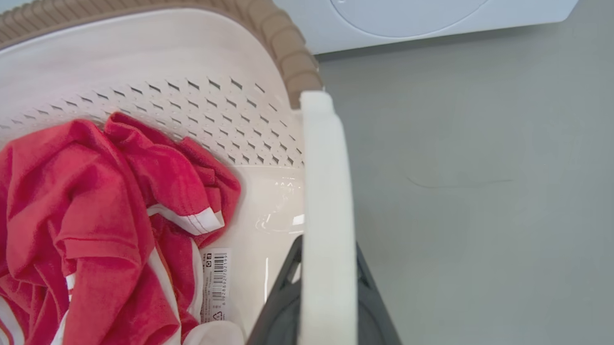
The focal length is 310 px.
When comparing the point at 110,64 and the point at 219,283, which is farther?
the point at 219,283

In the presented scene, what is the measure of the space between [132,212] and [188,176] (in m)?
0.037

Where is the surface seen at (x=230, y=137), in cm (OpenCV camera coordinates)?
(-4.5, -2.0, 18.3)

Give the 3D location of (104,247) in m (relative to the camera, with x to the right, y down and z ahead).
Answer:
(-0.106, 0.040, 0.160)

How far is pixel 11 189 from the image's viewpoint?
0.564ft

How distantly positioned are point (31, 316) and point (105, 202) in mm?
86

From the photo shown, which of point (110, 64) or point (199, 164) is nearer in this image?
point (110, 64)

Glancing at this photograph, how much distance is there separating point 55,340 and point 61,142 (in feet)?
0.364

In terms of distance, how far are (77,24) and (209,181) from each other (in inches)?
4.21

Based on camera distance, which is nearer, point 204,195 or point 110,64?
point 110,64

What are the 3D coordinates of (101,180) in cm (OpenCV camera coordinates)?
(-11.4, 0.5, 17.2)

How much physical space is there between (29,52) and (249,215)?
0.464ft

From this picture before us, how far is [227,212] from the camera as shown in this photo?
0.210 meters

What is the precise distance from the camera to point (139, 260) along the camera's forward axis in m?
0.166

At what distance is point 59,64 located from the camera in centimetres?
13.5

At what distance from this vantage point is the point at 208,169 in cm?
20.0

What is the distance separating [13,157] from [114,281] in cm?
9.2

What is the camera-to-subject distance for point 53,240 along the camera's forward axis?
6.70 inches

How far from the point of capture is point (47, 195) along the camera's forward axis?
171 mm

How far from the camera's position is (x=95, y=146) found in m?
0.177

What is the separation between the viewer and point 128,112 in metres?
0.173
